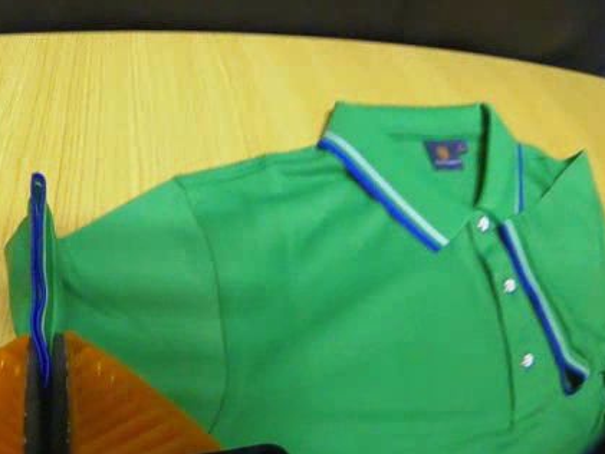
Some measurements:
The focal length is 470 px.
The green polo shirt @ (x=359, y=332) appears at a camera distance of 7.9 inches.
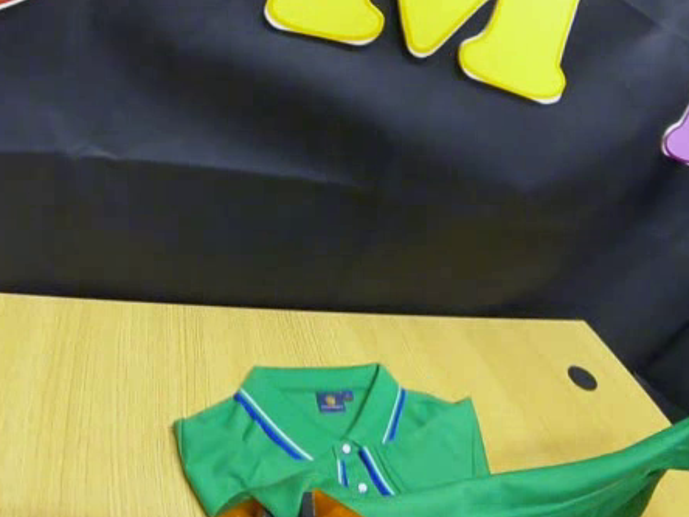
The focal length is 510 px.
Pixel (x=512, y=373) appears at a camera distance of 23.1 inches.
